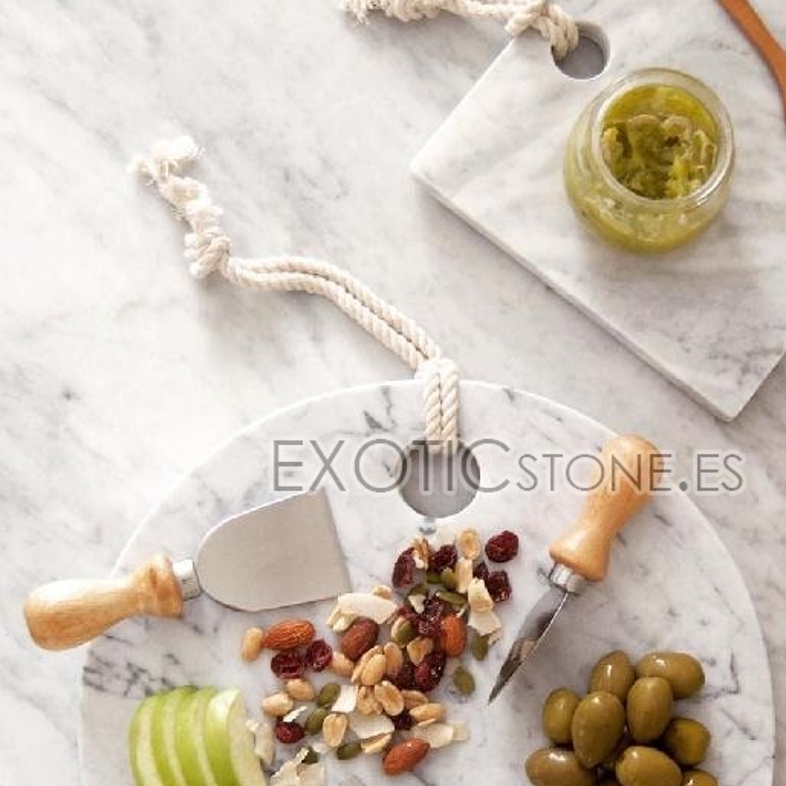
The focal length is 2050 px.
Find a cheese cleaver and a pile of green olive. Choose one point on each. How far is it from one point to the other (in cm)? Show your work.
Cheese cleaver: pixel (217, 571), depth ≈ 85.2 cm
Pile of green olive: pixel (629, 740), depth ≈ 84.8 cm
Gap in the image plane ≈ 18.5 cm
Depth gap = 85.2 - 84.8 = 0.4 cm
Distance = sqrt(gap in the image plane^2 + depth gap^2) = sqrt(18.5^2 + 0.4^2) = 18.5 cm
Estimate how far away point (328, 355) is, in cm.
90.0
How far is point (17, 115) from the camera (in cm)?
90.0
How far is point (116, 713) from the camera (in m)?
0.85
